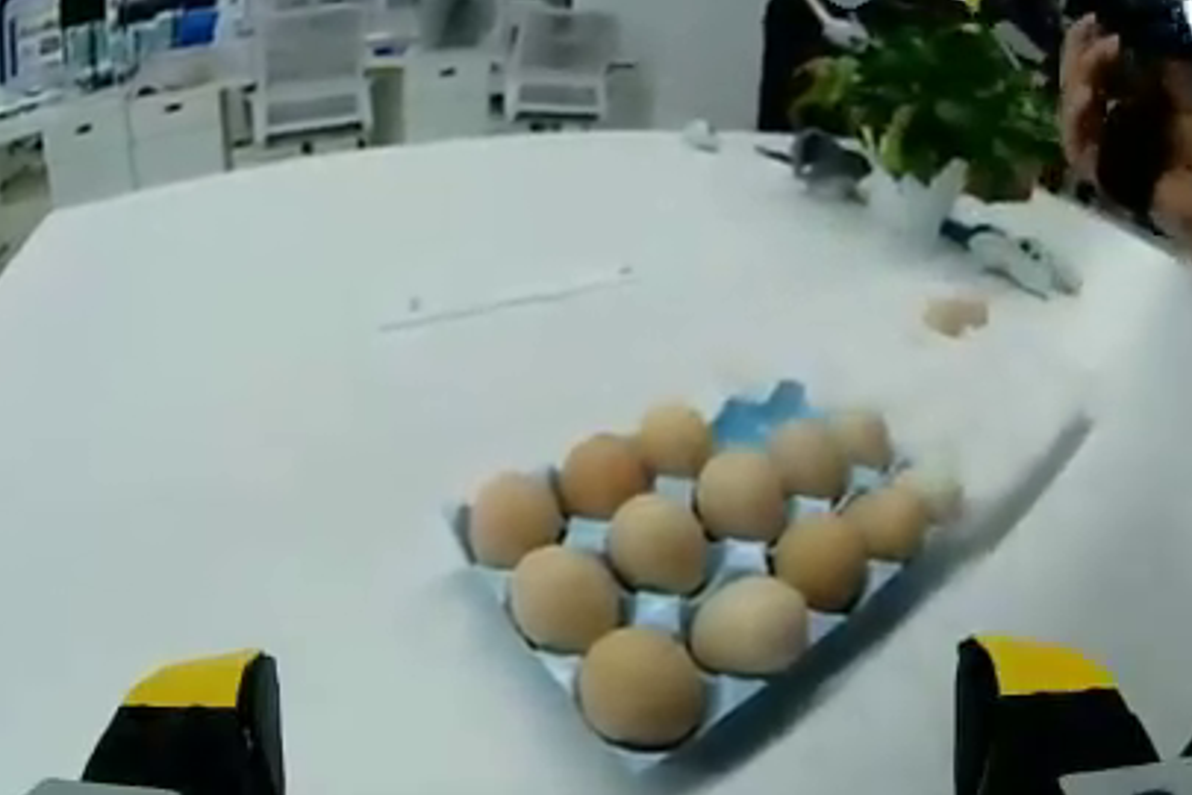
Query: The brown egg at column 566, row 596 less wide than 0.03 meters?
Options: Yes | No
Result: No
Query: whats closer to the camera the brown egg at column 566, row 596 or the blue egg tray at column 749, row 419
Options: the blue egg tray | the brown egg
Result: the brown egg
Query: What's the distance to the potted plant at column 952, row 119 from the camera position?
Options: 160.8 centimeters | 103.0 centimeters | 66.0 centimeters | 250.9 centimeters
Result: 66.0 centimeters
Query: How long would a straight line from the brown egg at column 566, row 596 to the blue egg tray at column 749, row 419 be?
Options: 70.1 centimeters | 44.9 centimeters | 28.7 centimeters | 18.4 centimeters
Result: 18.4 centimeters
